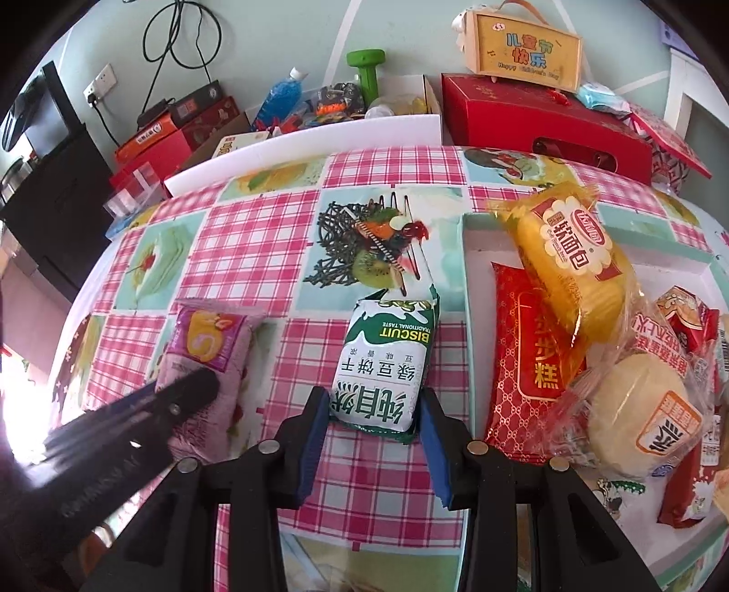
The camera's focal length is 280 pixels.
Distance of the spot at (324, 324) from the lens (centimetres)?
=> around 16.7 centimetres
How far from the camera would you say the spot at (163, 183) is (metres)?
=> around 0.414 metres
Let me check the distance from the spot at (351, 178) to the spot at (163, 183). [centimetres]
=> around 48.4 centimetres
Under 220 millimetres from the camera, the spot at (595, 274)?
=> yes
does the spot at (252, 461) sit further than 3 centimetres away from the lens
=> yes
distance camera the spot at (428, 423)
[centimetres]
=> around 9.8 centimetres
